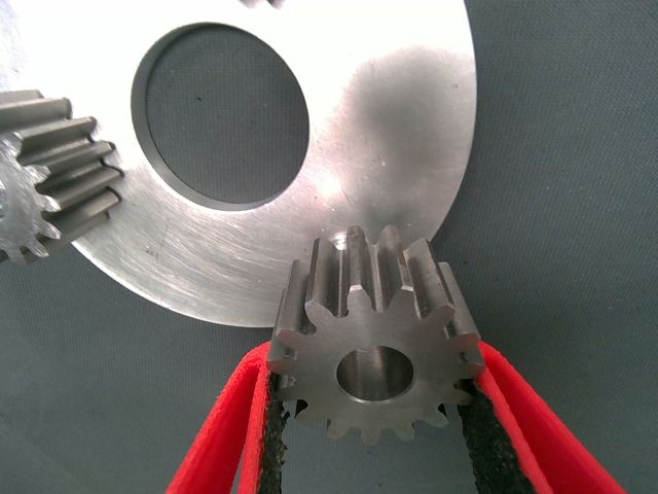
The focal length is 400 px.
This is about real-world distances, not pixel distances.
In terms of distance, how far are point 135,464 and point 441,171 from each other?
0.201 meters

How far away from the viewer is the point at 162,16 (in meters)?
0.098

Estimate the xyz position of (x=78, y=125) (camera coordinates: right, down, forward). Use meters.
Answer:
(-0.068, -0.035, 0.105)

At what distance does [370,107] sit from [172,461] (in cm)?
18.7

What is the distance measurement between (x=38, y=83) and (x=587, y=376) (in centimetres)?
20.2

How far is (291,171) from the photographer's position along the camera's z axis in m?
0.119

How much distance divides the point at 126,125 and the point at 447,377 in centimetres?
10.7

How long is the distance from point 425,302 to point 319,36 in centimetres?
6.9

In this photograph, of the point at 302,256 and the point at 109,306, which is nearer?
the point at 302,256

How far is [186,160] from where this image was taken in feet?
0.398

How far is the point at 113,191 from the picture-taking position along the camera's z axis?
0.395 feet

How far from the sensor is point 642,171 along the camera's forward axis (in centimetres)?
11.0

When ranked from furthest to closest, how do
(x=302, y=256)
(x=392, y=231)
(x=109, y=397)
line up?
(x=109, y=397) > (x=302, y=256) > (x=392, y=231)

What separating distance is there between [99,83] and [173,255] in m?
0.053

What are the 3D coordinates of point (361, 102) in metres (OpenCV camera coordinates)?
(0.008, -0.039, 0.102)

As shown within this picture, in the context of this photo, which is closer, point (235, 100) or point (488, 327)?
point (235, 100)

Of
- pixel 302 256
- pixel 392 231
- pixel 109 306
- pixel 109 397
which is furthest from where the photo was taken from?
pixel 109 397

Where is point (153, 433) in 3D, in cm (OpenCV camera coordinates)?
(-8.2, 8.3, 18.3)

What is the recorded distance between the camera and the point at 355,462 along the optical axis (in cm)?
18.2

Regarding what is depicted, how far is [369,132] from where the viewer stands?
106 millimetres

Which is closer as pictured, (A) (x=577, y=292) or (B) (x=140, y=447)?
(A) (x=577, y=292)

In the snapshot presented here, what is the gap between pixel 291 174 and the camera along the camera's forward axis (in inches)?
4.70

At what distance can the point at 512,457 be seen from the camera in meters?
0.064
